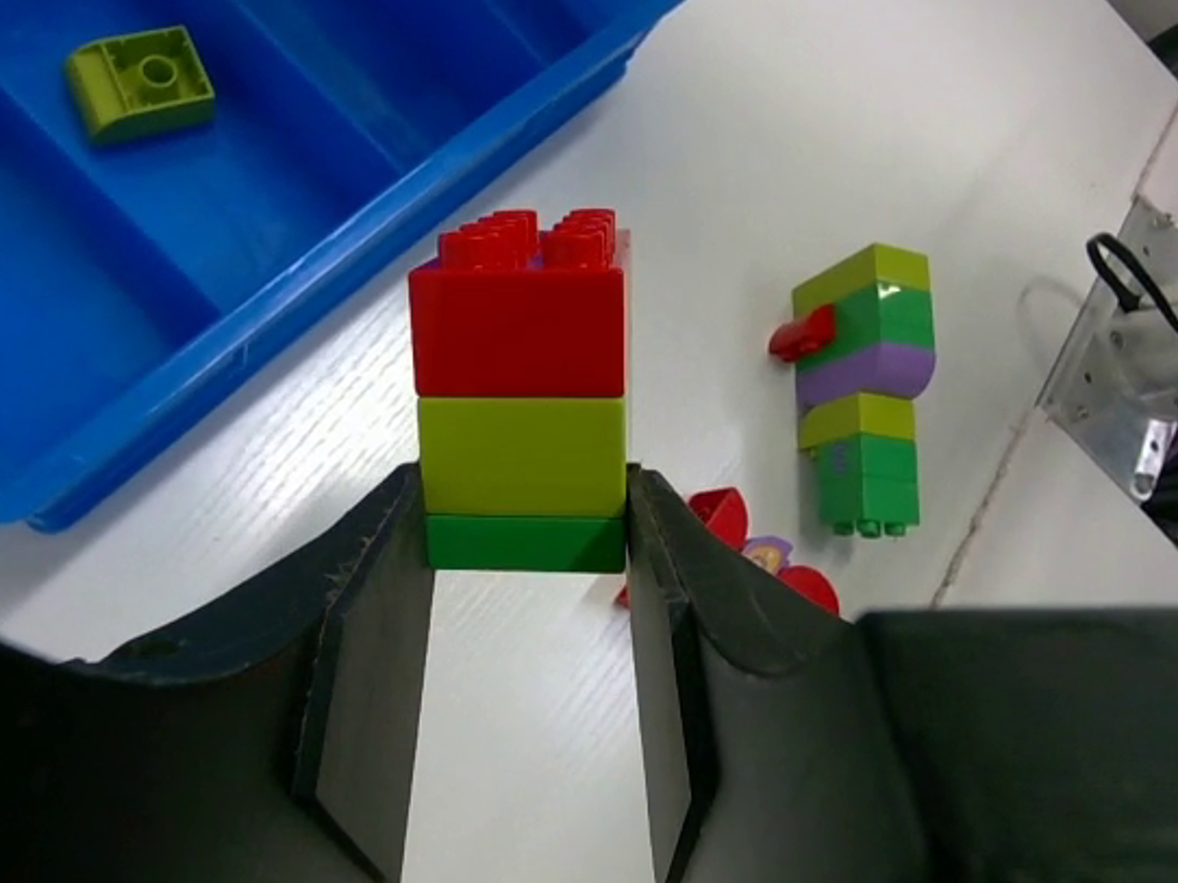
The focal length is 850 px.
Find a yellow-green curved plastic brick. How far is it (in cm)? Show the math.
Pixel: (138, 85)
Edge pixels: (77, 100), (204, 68)
Size in the image = √((204 − 77)² + (100 − 68)²) = 131 px
True size ≈ 4.7 cm
Distance from the camera = focal length × true size ÷ size in the image = 850 × 4.7 ÷ 131 = 30.5 cm
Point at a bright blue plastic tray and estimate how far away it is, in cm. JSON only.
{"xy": [74, 296], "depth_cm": 31.4}
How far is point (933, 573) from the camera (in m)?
0.433
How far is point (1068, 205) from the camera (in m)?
0.549
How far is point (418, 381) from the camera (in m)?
0.130
